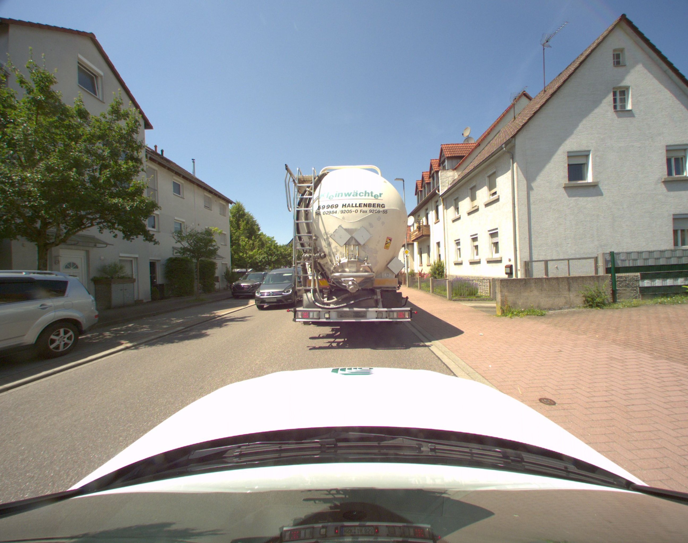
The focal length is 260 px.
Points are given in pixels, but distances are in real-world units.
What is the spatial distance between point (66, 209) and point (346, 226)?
671cm

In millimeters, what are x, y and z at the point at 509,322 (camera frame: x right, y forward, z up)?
(4010, 6417, -1296)

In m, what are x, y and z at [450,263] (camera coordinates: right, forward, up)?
(7.47, 18.90, 0.50)

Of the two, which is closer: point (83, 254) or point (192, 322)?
point (192, 322)

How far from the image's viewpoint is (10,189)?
20.5ft

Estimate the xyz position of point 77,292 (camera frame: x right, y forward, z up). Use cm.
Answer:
(-590, 560, -48)

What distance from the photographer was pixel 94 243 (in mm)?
10514

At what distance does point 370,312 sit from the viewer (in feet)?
17.0

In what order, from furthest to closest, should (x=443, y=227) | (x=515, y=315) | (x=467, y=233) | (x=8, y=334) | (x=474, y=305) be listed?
(x=443, y=227)
(x=467, y=233)
(x=474, y=305)
(x=515, y=315)
(x=8, y=334)

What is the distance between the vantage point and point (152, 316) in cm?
985

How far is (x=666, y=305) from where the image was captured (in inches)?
258

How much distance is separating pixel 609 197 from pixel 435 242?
38.2 ft

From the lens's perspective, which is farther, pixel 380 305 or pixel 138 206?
pixel 138 206

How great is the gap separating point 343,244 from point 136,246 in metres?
13.7

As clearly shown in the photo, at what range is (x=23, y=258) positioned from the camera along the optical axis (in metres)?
8.79

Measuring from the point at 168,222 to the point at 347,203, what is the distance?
16347 millimetres

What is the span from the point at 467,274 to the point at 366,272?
1303cm

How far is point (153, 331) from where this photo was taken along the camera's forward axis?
23.8 feet

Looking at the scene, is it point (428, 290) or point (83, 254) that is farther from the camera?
point (428, 290)

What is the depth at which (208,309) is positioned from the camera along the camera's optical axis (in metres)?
11.5

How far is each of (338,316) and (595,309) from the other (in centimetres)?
704

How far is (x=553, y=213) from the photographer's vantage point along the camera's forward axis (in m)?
10.9

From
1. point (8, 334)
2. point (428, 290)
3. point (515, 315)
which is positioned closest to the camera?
point (8, 334)
